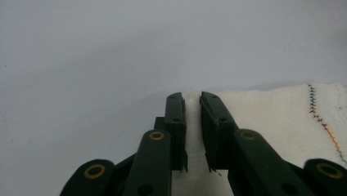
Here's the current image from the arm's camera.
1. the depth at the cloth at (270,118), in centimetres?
10.3
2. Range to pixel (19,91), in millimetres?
114
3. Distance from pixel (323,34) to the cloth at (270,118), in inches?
5.4
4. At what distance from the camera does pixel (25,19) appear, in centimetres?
13.8
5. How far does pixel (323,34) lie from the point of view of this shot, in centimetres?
17.3
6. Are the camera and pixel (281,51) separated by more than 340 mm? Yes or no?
No.
